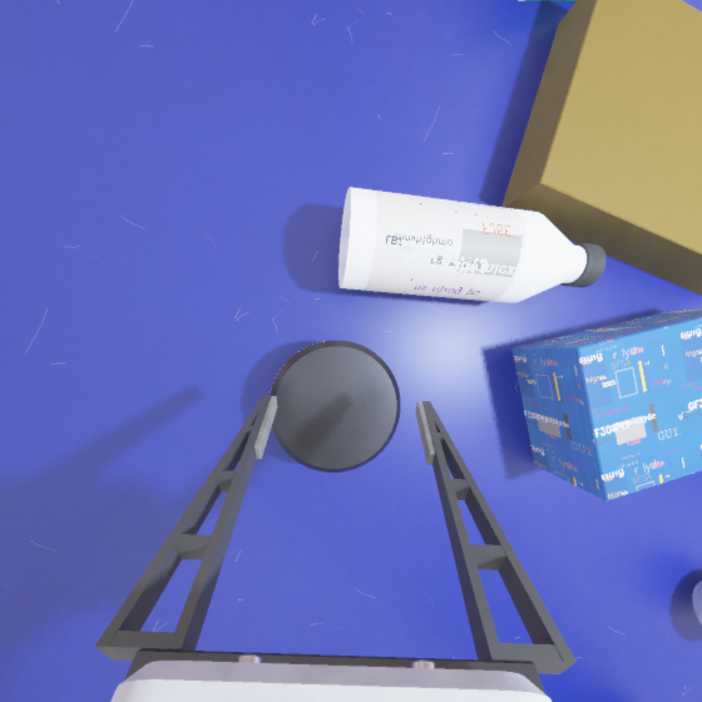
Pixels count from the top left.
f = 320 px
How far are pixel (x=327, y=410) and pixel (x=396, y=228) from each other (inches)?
4.5 inches.
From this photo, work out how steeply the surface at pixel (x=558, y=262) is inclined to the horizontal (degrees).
32 deg.
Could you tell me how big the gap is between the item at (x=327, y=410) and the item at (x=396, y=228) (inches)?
1.3 inches.
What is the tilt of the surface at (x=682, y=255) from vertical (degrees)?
0 deg.
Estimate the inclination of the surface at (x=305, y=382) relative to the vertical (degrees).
90 deg.
